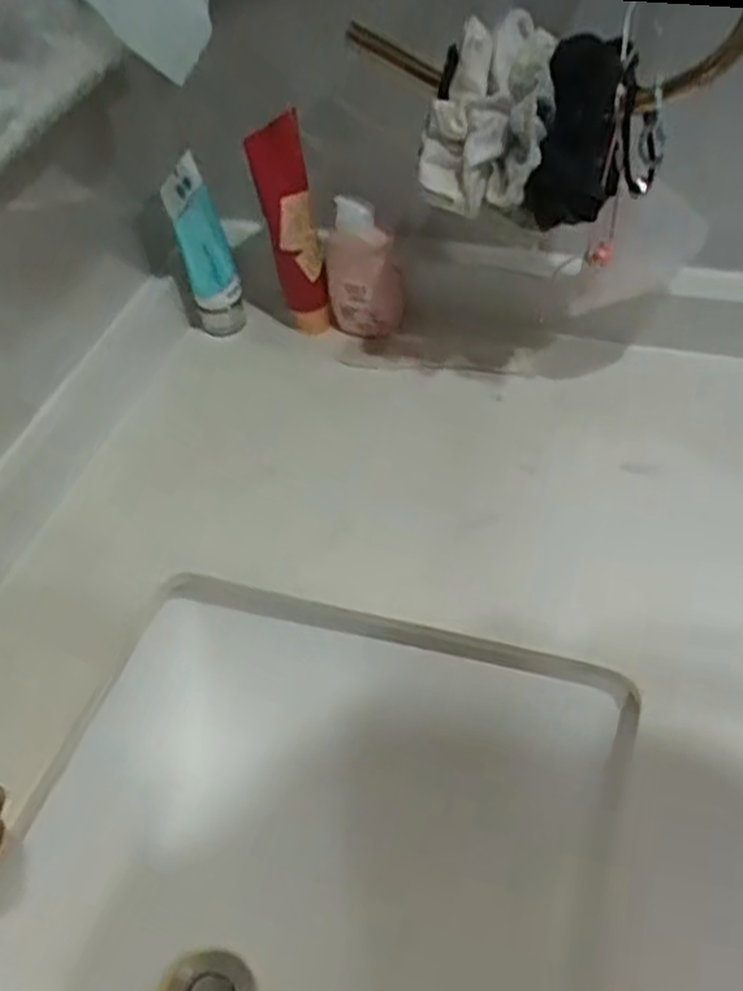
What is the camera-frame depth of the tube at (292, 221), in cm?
62.2
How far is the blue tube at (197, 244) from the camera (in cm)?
64.6
